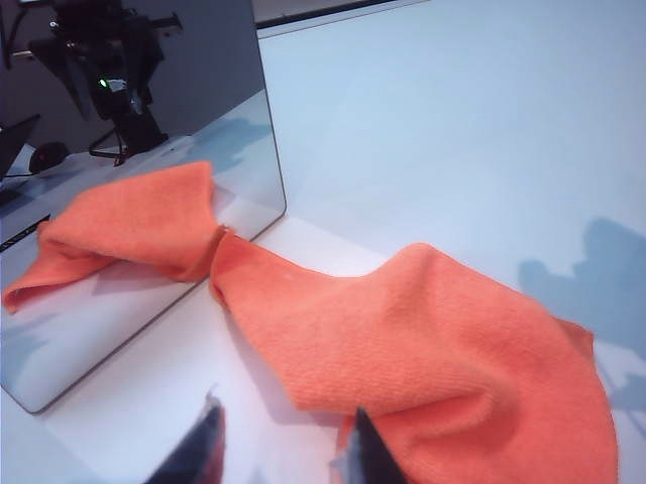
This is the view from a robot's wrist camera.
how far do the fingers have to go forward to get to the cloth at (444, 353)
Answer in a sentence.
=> Along the tool axis, the cloth at (444, 353) sits beyond the tool tip by 0.119 metres.
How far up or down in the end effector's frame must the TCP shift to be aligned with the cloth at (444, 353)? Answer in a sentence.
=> The TCP, moving up or down in the tool frame to center on the cloth at (444, 353), needs to go 0.089 metres down.
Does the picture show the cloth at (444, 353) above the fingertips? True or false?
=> True.
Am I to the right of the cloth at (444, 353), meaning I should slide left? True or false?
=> false
